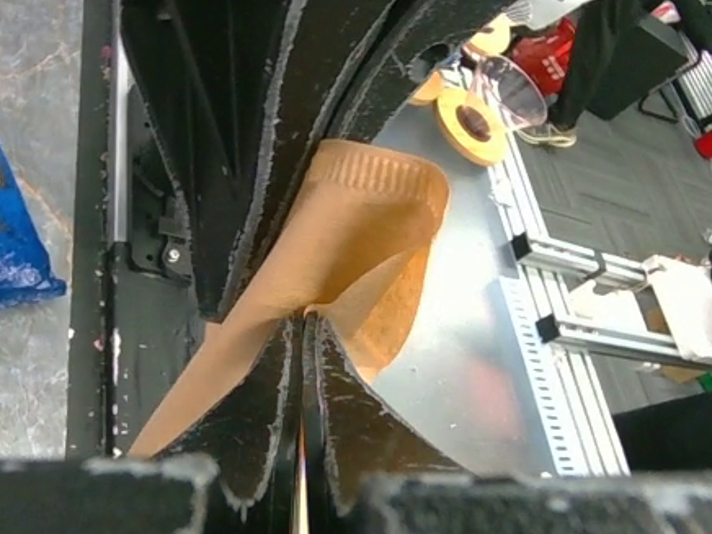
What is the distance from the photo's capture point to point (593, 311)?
0.928 m

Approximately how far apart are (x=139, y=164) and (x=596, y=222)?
2.489 metres

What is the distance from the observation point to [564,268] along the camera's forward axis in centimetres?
92.8

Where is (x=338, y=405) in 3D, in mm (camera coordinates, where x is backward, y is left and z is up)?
(-95, 3, -19)

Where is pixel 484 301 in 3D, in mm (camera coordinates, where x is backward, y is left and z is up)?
(-817, -144, -38)

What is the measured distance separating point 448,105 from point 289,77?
2.716 ft

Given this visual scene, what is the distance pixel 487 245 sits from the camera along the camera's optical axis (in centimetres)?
87.3

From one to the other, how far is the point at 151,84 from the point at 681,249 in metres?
3.342

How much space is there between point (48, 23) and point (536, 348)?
618mm

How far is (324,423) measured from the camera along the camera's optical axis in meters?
0.089

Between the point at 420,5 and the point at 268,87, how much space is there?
0.099ft

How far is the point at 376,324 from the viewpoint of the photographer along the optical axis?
13.7 cm

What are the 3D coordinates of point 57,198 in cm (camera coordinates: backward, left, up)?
(-55.1, 24.0, 5.5)

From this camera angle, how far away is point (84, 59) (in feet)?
2.100

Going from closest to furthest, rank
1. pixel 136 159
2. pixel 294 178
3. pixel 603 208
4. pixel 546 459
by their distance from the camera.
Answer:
1. pixel 294 178
2. pixel 136 159
3. pixel 546 459
4. pixel 603 208

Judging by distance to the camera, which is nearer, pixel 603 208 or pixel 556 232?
pixel 556 232

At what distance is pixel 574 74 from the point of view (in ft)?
9.722

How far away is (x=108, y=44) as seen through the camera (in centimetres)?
66.9

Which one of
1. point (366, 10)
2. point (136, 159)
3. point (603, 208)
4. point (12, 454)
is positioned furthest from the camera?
point (603, 208)

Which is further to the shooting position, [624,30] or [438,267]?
[624,30]

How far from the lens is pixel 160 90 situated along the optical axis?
16.2 centimetres

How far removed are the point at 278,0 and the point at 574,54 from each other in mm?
3037

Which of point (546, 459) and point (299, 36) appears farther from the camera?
point (546, 459)
